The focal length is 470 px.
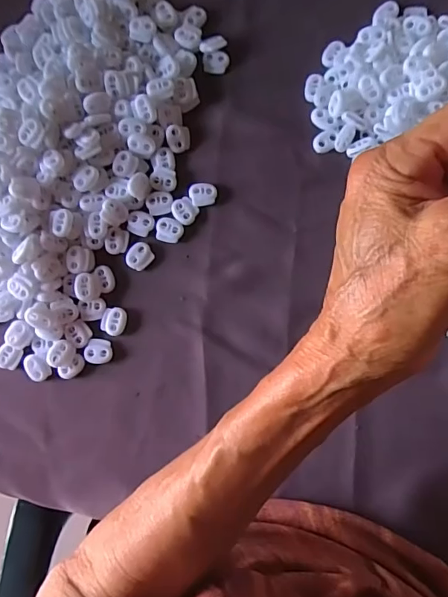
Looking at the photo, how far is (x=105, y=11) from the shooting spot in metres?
0.376

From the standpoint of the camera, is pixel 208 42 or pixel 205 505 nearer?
pixel 205 505

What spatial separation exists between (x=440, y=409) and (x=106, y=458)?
257 millimetres

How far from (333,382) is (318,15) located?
341 mm

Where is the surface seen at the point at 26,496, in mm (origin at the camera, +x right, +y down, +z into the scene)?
(-153, 153, 363)

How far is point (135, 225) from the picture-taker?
378 mm

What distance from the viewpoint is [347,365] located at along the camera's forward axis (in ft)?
0.573

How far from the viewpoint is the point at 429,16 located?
0.366m

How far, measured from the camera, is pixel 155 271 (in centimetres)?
37.8

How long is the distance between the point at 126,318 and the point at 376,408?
205mm

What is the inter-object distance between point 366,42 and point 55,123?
9.96 inches

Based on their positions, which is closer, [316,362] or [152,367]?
[316,362]

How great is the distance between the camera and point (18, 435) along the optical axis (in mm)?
371

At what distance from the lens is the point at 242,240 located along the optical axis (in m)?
0.374

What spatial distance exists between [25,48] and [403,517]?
472mm

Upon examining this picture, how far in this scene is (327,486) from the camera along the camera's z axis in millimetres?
350

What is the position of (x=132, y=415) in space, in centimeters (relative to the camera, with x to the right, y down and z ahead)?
(-7.1, 9.2, 36.6)

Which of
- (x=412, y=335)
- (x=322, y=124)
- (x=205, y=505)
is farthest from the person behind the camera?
(x=322, y=124)

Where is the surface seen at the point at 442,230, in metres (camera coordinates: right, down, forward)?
(0.070, -0.022, 0.149)

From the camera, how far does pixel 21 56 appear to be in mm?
385

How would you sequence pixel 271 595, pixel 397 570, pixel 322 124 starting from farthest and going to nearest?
pixel 322 124 → pixel 397 570 → pixel 271 595

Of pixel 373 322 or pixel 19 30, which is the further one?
pixel 19 30

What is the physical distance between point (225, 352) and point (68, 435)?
0.460ft
